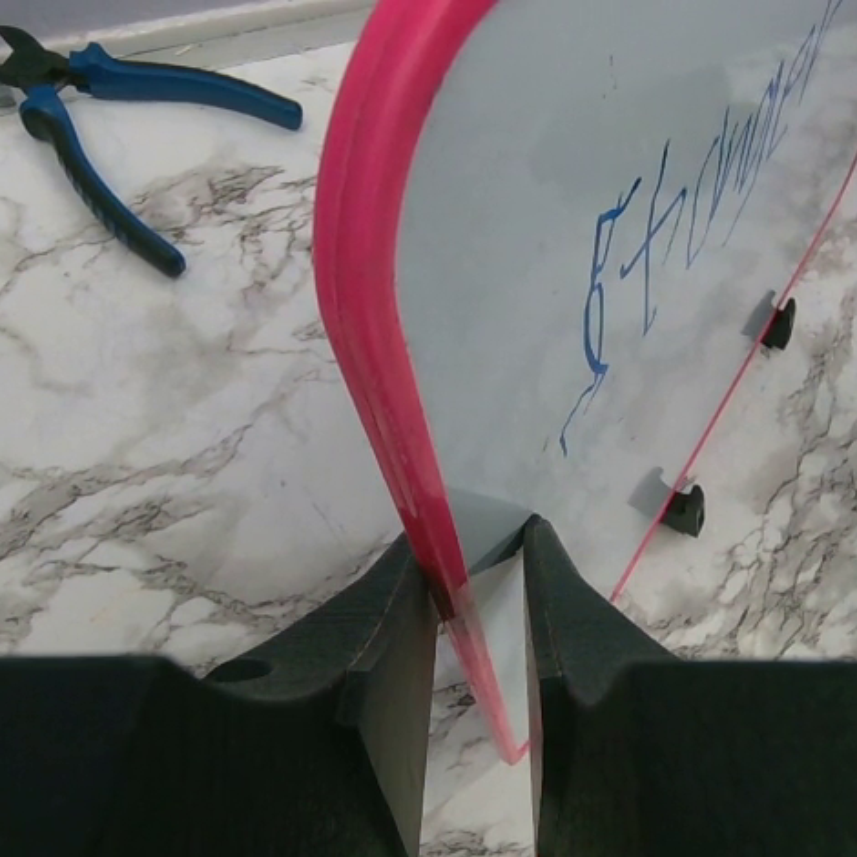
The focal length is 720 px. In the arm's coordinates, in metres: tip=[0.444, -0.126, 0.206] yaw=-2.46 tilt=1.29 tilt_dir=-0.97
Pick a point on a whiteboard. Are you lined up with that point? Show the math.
Whiteboard: at (622, 183)
Spot straight below the gripper: (480, 536)
Offset right in the image: about 0.007 m
Offset up in the image: about 0.038 m
Image right, in the arm's axes = (cos(yaw), sin(yaw)) = (cos(-2.46), sin(-2.46)) = (-0.777, -0.630)
Image up, in the arm's axes = (-sin(yaw), cos(yaw)) = (0.630, -0.777)
Move = offset right * image right + offset up * image up = 0.007 * (-0.777, -0.630) + 0.038 * (0.630, -0.777) = (0.019, -0.034) m
New position = tip + move = (0.444, -0.126) + (0.019, -0.034) = (0.463, -0.160) m
Distance to move = sqrt(0.019^2 + (-0.034)^2) = 0.039 m
Lined up (within 0.02 m)? 0.039 >= 0.02, so no
